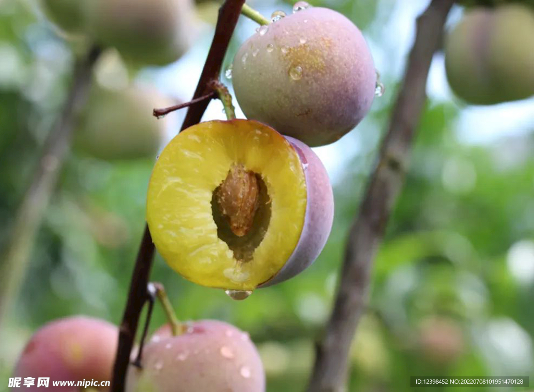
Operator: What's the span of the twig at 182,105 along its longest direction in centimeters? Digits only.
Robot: 1.8
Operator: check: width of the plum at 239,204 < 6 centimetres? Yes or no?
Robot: Yes.
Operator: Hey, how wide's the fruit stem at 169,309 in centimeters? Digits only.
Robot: 0.3
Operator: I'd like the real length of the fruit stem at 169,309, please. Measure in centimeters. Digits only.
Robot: 1.8
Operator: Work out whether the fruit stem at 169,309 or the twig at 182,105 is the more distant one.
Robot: fruit stem
